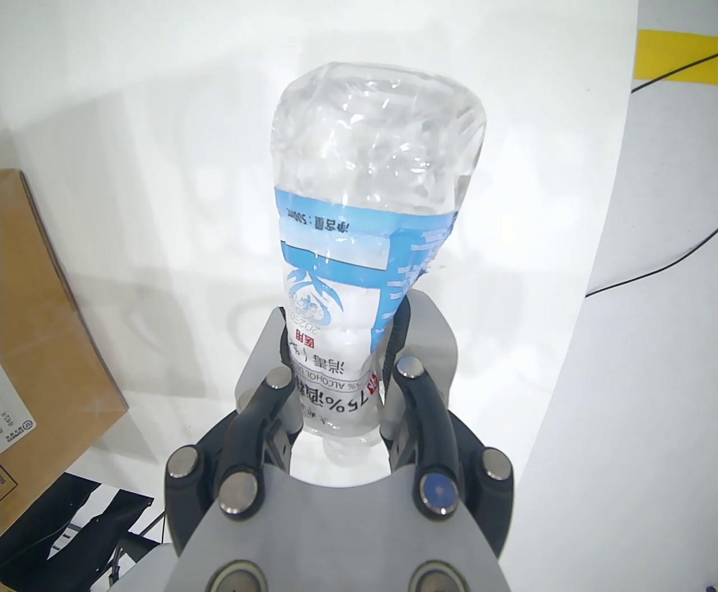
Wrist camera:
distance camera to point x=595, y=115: 11.6 centimeters
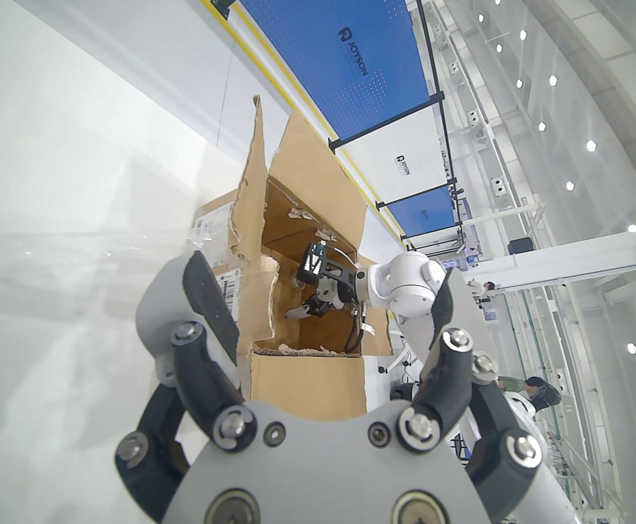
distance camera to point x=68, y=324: 26.2 centimeters
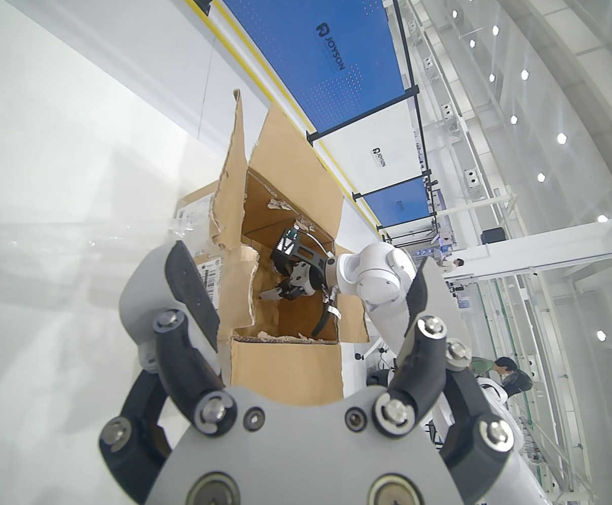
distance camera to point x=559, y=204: 448.8 centimeters
